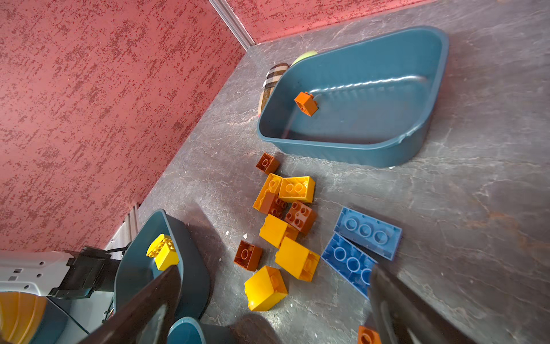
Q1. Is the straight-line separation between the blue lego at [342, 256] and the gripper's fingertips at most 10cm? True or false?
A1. False

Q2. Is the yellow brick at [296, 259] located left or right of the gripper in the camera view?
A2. Right

